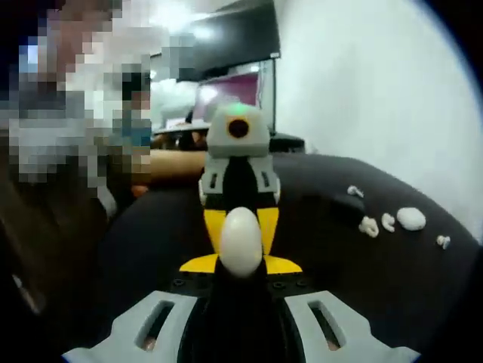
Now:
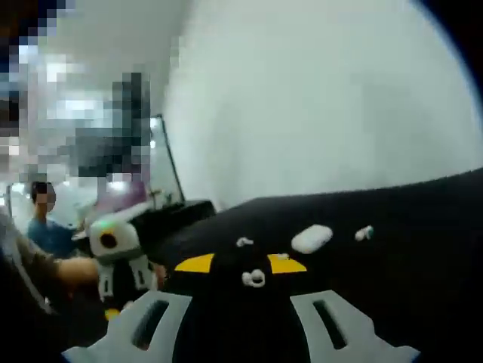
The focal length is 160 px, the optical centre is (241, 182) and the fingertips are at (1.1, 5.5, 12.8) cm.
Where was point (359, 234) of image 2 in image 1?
[440, 239]
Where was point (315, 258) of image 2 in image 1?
[407, 239]
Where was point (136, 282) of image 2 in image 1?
[258, 183]
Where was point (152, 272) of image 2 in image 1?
[276, 177]
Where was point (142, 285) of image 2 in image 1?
[266, 188]
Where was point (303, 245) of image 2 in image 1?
[407, 219]
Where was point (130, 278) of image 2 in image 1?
[249, 179]
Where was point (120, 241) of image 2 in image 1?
[252, 132]
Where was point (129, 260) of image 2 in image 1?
[249, 158]
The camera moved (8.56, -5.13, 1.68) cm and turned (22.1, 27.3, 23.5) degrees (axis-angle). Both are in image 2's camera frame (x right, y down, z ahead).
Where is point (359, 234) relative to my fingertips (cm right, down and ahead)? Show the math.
Same point in image 1: (440, 239)
Lens distortion: too large to triangulate
Depth by eye ≈ 16.1 cm
Right of the camera ≈ 15.7 cm
Down from the camera ≈ 6.9 cm
From the fingertips = (right, down, depth) - fingertips = (15.7, 6.9, 16.1) - (1.1, 5.5, 12.8) = (14.6, 1.4, 3.3) cm
Between the fingers? no
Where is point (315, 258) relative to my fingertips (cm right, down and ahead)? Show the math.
Same point in image 1: (407, 239)
Lens distortion: too large to triangulate
Depth by eye ≈ 17.1 cm
Right of the camera ≈ 9.4 cm
Down from the camera ≈ 9.6 cm
From the fingertips = (right, down, depth) - fingertips = (9.4, 9.6, 17.1) - (1.1, 5.5, 12.8) = (8.3, 4.1, 4.3) cm
Between the fingers? no
